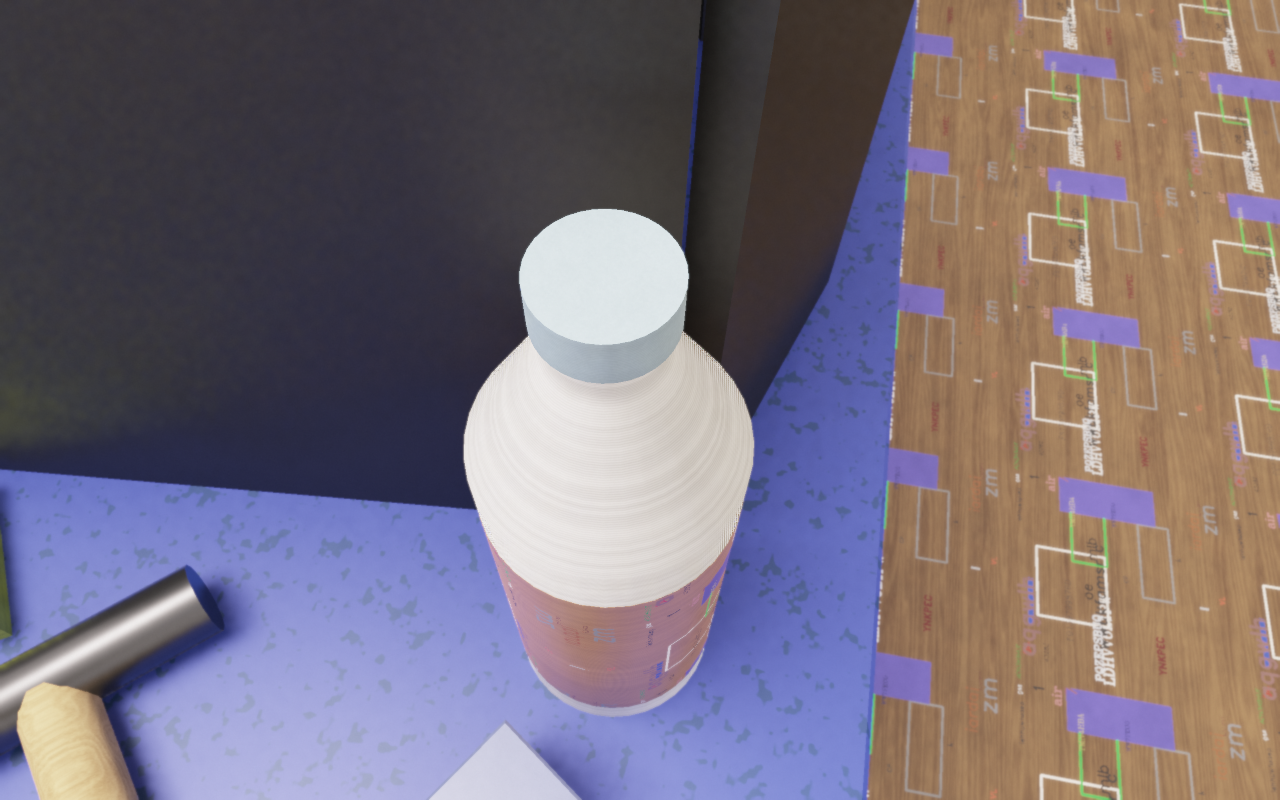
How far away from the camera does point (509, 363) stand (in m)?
0.208

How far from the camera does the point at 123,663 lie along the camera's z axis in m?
0.322

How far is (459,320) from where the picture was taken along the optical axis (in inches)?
10.15

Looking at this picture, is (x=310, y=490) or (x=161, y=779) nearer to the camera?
(x=161, y=779)

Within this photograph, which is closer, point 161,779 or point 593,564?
point 593,564

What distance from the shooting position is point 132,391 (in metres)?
0.311

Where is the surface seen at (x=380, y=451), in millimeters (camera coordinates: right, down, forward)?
(-91, 18, 334)

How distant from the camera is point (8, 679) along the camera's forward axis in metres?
0.313

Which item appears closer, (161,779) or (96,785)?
(96,785)

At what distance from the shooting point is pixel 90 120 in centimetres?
20.3

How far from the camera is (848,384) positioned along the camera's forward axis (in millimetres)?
404

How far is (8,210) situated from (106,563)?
174mm

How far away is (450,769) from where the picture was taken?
32.6 cm

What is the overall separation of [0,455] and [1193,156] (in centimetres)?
164.0

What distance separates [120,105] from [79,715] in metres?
0.213

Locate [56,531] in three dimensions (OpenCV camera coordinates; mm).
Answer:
(-224, 50, 367)

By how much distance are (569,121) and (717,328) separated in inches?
3.24
